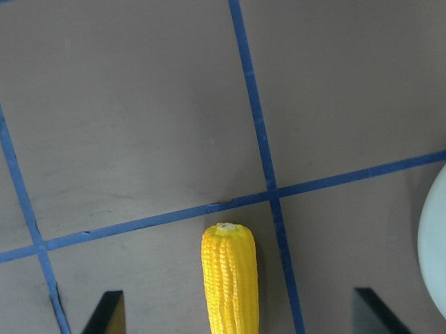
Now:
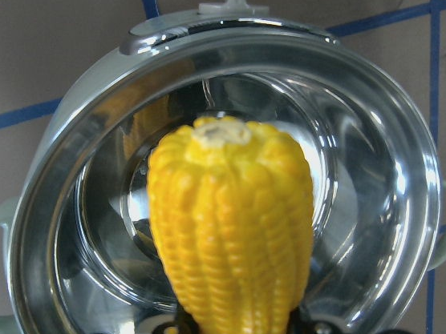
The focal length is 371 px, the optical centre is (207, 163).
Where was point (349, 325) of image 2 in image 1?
out of view
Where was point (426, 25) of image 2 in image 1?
out of view
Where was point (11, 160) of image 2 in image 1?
[382, 200]
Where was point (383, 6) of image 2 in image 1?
out of view
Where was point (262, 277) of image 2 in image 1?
moved
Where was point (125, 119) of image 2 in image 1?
out of view
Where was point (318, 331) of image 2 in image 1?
on the gripper
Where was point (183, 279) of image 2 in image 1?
moved
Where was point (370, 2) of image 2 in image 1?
out of view
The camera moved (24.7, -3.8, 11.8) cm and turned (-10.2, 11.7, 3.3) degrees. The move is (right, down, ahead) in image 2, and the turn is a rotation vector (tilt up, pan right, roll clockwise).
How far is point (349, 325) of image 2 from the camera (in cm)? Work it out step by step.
In image 1: out of view, so can't triangulate
Depth ≈ 25.1 cm
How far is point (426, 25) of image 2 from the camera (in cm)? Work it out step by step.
In image 1: out of view, so can't triangulate
Depth ≈ 32.8 cm
